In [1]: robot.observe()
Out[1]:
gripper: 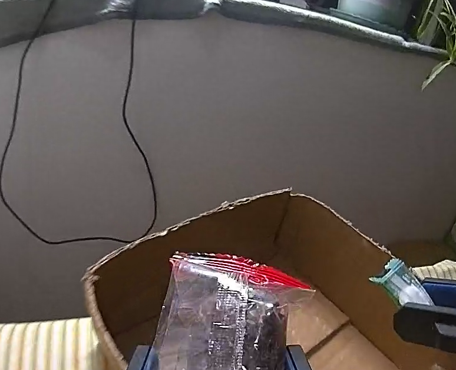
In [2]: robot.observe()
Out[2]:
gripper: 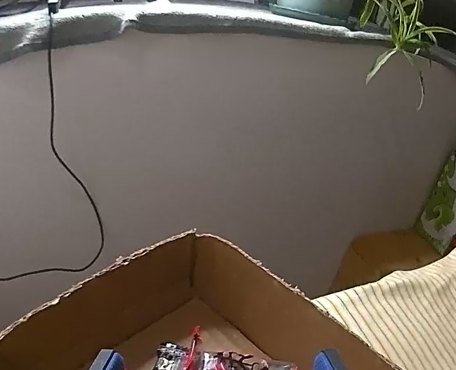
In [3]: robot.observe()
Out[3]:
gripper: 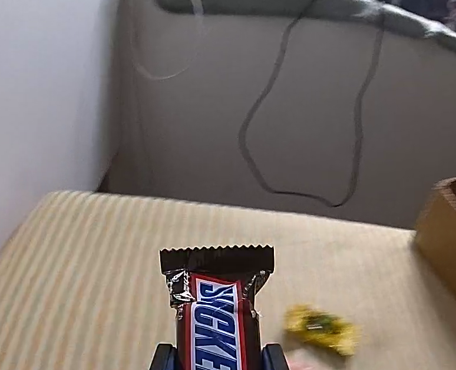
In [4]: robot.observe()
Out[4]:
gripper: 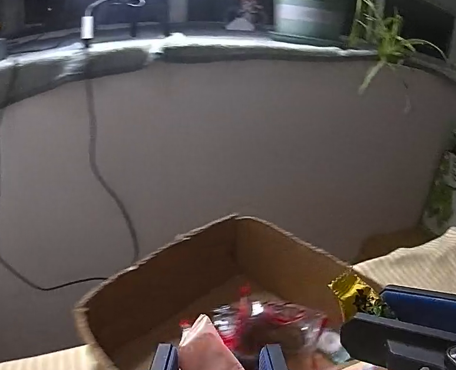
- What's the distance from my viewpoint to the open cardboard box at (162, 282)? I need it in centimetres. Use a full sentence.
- The estimated depth of the open cardboard box at (162, 282) from the camera is 26.9 cm.
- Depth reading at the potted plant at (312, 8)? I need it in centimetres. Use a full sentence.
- Along the camera's viewing axis, the potted plant at (312, 8) is 59.2 cm out.
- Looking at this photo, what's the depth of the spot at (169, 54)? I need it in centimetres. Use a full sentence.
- From the viewpoint of this photo, the spot at (169, 54) is 48.6 cm away.
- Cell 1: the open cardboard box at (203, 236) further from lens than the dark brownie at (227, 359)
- Yes
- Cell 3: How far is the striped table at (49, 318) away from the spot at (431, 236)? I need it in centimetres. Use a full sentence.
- A straight line from the striped table at (49, 318) to the spot at (431, 236) would be 29.3 cm long.
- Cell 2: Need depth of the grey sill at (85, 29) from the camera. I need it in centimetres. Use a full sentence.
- From the lens, the grey sill at (85, 29) is about 37.5 cm away.
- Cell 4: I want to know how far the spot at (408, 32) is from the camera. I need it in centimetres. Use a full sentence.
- From the lens, the spot at (408, 32) is about 155.8 cm away.
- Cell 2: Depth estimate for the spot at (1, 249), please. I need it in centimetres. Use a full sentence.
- The spot at (1, 249) lies at roughly 45.4 cm from the camera.
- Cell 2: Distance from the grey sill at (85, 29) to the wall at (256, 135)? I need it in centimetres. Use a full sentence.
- The grey sill at (85, 29) lies at a distance from the wall at (256, 135) of about 29.1 cm.
